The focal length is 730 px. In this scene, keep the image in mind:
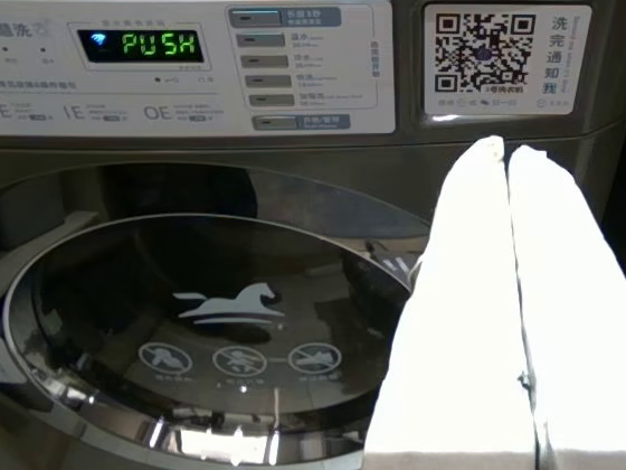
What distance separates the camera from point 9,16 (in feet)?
1.50

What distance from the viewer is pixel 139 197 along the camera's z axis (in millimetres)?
587

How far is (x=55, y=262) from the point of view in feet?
2.25

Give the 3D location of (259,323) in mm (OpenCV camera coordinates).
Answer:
(-48, 85, 724)

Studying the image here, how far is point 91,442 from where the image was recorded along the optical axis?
92.3cm

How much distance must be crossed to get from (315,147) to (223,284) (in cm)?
21.7

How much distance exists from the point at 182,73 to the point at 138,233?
0.672ft

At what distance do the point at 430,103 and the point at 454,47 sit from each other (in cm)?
4.6

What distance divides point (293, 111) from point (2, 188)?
0.24 m

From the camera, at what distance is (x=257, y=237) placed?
630 millimetres

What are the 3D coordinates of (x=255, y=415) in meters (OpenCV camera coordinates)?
(-0.062, 0.204, 0.856)

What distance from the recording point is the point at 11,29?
0.47 meters

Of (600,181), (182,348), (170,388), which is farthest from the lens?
(170,388)

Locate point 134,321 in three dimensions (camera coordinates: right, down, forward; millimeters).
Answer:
(-167, 82, 742)

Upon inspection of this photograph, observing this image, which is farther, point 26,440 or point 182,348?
point 26,440

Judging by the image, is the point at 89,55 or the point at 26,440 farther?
the point at 26,440

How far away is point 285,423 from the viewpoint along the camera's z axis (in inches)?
34.29

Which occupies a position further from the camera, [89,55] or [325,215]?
[325,215]

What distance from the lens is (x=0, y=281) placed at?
707mm

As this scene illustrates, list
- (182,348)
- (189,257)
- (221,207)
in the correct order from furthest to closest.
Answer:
(182,348)
(189,257)
(221,207)

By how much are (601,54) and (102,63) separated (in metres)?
0.31

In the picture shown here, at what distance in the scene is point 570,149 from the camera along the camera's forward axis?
505 millimetres

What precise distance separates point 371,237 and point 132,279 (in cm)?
23.0
